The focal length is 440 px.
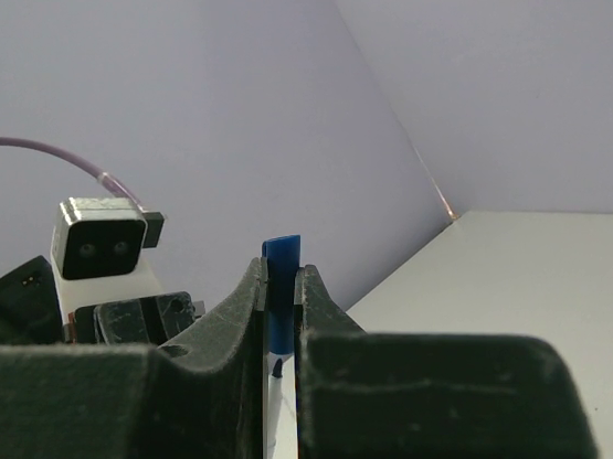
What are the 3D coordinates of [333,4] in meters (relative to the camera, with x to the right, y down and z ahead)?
(0.052, -0.440, 0.836)

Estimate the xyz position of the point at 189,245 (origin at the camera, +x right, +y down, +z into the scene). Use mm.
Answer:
(-206, 28, 763)

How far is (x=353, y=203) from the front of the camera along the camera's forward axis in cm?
88.2

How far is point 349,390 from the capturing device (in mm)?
35

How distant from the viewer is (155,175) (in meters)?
0.73

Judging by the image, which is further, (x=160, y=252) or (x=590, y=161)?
(x=160, y=252)

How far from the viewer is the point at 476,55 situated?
0.65 meters

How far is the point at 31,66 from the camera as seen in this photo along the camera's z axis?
2.141 feet

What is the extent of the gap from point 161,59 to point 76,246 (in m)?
0.59

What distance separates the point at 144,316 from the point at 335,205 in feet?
2.15

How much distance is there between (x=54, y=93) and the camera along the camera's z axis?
66.7cm

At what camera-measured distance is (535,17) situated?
54.6 cm

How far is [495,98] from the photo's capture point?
0.68m

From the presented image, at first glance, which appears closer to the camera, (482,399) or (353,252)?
(482,399)

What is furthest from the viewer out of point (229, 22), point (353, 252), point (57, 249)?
point (353, 252)

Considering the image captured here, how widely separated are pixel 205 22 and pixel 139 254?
62.1cm

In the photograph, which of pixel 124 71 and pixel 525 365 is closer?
pixel 525 365

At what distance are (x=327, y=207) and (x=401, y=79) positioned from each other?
28.5 cm

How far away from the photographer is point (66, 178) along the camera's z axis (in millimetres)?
678

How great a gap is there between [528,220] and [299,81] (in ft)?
1.59

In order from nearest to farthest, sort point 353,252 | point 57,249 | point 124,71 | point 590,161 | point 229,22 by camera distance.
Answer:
point 57,249 → point 590,161 → point 124,71 → point 229,22 → point 353,252

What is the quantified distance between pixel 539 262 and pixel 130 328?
598 mm

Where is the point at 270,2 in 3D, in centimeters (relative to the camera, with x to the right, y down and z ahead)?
(-6.7, -41.8, 78.7)
